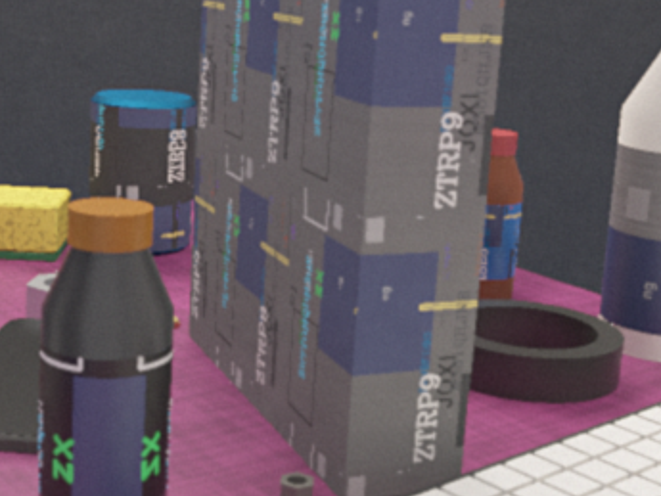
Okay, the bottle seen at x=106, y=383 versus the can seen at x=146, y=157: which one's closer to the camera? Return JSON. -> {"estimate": "bottle"}
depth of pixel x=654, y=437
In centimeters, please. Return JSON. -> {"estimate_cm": 51.8}
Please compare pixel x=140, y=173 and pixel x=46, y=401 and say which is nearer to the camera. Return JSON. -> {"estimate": "pixel x=46, y=401"}
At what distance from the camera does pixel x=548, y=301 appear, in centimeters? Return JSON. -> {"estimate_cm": 78.2}
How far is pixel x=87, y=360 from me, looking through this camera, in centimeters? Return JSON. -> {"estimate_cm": 40.6}
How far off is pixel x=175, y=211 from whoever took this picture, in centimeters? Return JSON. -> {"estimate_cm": 82.6}
